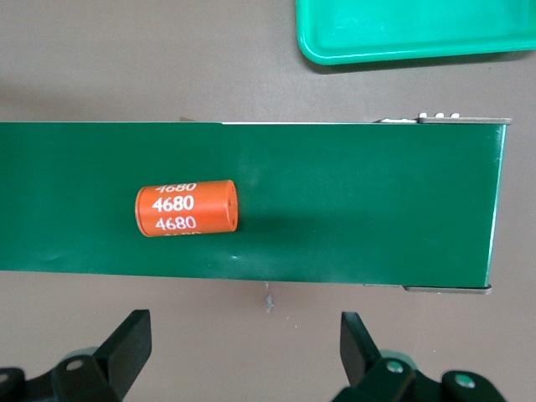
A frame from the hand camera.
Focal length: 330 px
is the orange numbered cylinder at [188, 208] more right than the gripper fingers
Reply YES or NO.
NO.
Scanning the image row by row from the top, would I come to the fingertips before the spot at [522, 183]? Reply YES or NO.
NO.
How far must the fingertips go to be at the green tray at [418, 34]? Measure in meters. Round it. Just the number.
0.33
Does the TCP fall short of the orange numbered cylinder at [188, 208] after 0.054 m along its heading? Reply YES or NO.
YES.
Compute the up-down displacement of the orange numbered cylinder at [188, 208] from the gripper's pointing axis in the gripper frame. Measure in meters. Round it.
0.04 up
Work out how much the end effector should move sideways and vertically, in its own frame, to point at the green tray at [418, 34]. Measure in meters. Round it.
0.17 right and 0.21 up
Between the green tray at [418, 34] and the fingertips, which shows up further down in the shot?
The fingertips.
